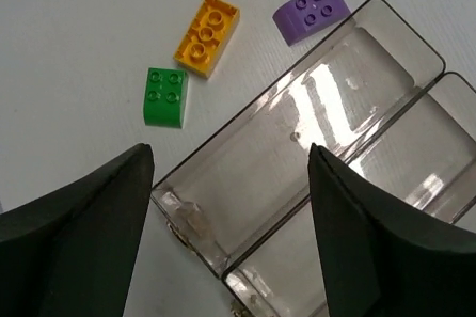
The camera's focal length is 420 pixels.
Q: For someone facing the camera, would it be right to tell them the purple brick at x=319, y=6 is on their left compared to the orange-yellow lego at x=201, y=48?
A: Yes.
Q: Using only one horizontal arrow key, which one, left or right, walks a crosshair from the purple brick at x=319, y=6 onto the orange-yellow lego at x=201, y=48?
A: Left.
